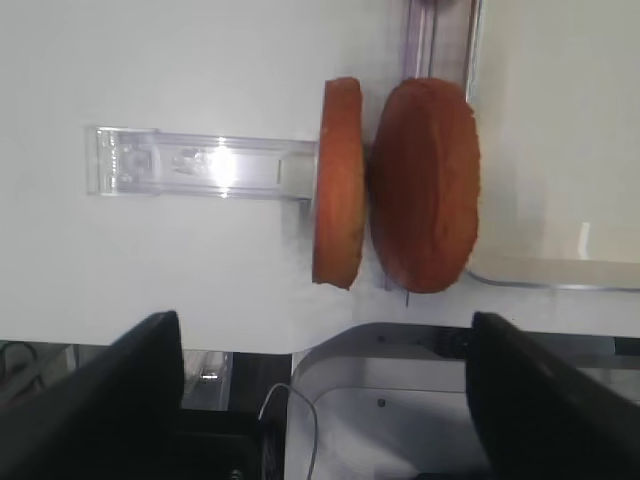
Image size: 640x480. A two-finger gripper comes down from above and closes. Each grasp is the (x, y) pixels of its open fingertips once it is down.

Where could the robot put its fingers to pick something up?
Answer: [[290, 178], [389, 185]]

